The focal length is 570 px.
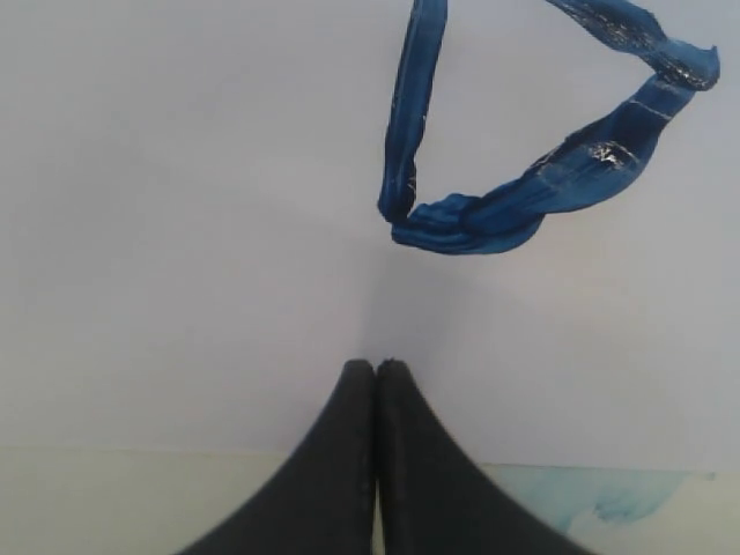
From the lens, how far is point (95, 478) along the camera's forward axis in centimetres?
12.5

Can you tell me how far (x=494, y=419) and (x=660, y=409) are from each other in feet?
0.161

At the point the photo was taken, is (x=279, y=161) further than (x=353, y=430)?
Yes

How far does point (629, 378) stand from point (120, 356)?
0.131 metres

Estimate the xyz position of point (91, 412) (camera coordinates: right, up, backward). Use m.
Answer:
(-0.061, -0.036, -0.127)

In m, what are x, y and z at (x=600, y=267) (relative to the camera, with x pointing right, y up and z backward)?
(0.067, -0.005, -0.164)

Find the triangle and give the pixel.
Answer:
(544, 191)

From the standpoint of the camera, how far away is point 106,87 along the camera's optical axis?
148 millimetres

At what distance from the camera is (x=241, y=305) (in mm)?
140

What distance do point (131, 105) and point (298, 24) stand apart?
0.172 ft

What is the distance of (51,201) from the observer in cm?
13.7

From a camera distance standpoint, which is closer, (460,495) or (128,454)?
(460,495)

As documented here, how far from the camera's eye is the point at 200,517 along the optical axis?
12.5 centimetres

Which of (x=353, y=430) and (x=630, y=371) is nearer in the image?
(x=353, y=430)

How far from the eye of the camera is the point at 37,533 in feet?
0.392

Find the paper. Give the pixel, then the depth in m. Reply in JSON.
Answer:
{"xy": [174, 231], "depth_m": 0.142}

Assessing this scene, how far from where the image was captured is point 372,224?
15.3cm

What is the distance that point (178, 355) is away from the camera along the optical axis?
0.441ft
